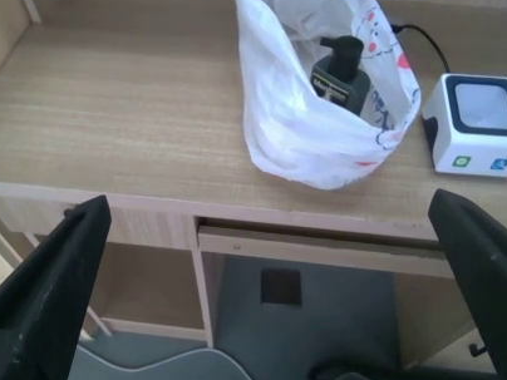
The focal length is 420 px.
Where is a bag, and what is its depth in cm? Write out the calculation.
Position in the image: (320, 146)
Edge pixels: (245, 92), (415, 81)
Size in the image = sqrt((415 - 245)^2 + (92 - 81)^2) = 170 px
True size ≈ 19.1 cm
Depth = focal length * true size / size in the image = 420 * 19.1 / 170 = 47.2 cm
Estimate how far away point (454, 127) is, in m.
0.47
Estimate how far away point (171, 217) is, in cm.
53.7
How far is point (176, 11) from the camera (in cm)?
69.8
